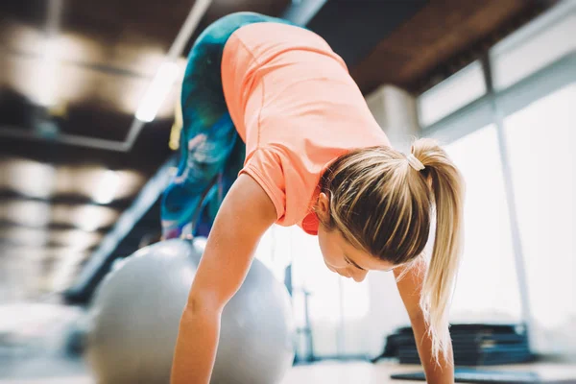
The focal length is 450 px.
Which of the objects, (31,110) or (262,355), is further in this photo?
(31,110)

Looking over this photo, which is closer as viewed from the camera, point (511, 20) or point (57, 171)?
point (511, 20)

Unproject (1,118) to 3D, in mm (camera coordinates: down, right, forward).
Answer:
(-850, -3318, 5266)

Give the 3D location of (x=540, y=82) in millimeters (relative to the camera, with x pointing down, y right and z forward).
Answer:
(-730, 1673, 3020)

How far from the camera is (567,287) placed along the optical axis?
264cm

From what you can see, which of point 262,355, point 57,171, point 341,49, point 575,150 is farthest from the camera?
point 57,171

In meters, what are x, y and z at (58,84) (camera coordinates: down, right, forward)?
(-1.09, -2.33, 4.61)

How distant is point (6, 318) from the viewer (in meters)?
9.80

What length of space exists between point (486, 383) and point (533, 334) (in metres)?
1.45

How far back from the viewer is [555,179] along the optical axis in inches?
110

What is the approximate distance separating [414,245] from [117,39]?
12.3 feet

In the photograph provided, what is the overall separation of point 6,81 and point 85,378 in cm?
333

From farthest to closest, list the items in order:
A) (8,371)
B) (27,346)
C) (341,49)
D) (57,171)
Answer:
(27,346) > (57,171) > (8,371) > (341,49)

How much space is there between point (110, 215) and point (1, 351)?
4363 millimetres

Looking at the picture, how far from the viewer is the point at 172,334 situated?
1118mm

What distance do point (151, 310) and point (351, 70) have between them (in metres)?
2.95

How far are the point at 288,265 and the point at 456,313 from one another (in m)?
1.84

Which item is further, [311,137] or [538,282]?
[538,282]

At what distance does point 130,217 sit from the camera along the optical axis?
28.6 feet

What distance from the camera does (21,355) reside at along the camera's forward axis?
9.35m

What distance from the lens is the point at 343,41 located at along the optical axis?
3.38m

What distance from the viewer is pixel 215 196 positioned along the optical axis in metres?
1.62

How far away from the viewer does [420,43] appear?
3373mm
